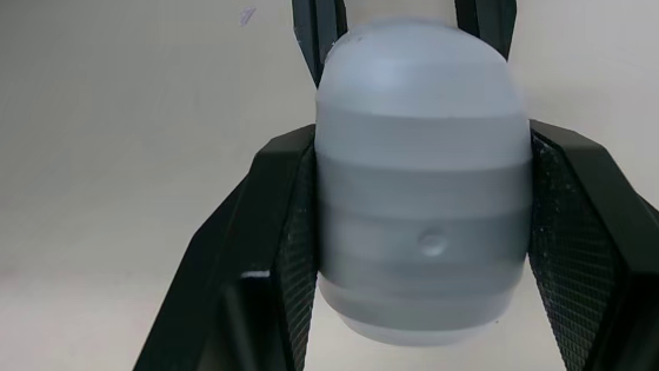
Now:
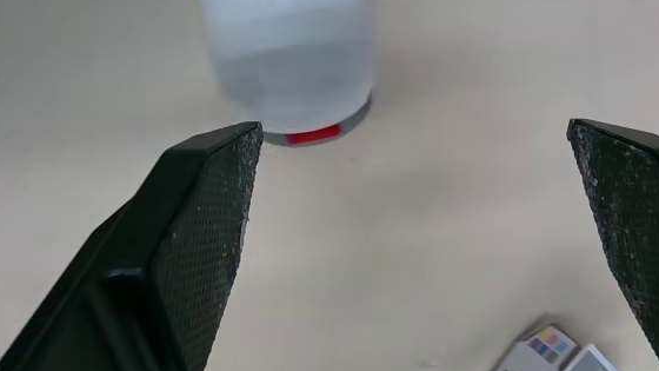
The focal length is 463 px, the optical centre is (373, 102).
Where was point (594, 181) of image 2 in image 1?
on the gripper
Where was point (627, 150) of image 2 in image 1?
on the gripper
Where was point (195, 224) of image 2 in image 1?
on the gripper
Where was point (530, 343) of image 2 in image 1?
out of view
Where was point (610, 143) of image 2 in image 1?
on the gripper
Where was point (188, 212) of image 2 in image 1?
on the gripper
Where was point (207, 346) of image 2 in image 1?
on the gripper
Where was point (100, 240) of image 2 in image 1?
on the gripper
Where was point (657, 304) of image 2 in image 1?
on the gripper
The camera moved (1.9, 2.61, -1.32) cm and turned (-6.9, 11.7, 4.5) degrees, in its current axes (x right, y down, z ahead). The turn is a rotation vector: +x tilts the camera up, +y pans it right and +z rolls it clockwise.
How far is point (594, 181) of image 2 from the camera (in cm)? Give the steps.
Same point in image 1: it moves with the camera, so can't triangulate
Depth ~ 9.2 cm
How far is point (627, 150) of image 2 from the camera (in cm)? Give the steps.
Same point in image 1: it moves with the camera, so can't triangulate
Depth ~ 7.9 cm
